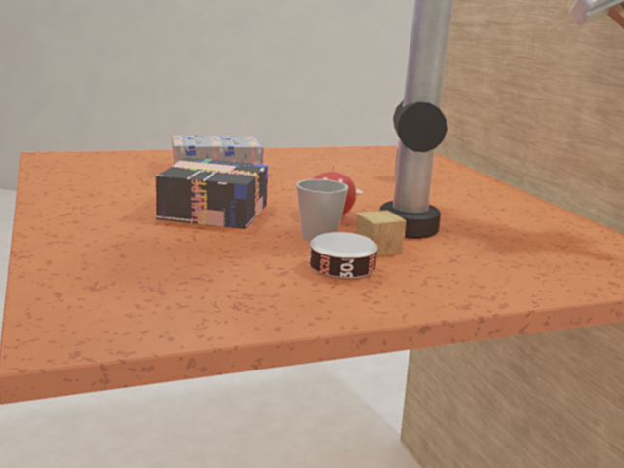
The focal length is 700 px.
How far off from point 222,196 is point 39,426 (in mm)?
1304

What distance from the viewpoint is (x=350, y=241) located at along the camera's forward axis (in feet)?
2.924

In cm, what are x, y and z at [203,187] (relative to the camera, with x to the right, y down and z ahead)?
(-15.6, -6.7, 101.6)

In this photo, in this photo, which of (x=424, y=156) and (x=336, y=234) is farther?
(x=424, y=156)

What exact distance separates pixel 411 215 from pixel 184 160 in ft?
1.228

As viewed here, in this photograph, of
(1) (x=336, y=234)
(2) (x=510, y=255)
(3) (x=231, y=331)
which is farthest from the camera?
(2) (x=510, y=255)

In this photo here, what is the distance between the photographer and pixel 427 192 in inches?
40.51

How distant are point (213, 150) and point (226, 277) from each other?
0.478m

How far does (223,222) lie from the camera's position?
1027 millimetres

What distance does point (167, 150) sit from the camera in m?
1.495

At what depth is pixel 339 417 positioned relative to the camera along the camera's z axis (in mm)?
2101

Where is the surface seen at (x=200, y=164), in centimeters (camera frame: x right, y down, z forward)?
(-17.4, -10.9, 110.4)

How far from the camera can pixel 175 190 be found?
3.362ft

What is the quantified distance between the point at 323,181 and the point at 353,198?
8.3 centimetres

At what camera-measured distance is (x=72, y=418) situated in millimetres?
2030

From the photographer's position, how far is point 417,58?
37.96 inches

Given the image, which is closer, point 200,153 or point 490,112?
point 200,153

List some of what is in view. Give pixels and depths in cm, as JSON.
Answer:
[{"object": "block", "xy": [382, 230], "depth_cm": 93.4}, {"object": "box", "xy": [212, 192], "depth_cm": 101.6}, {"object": "cup", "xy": [320, 207], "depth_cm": 96.0}, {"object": "can", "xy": [343, 255], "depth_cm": 84.8}]
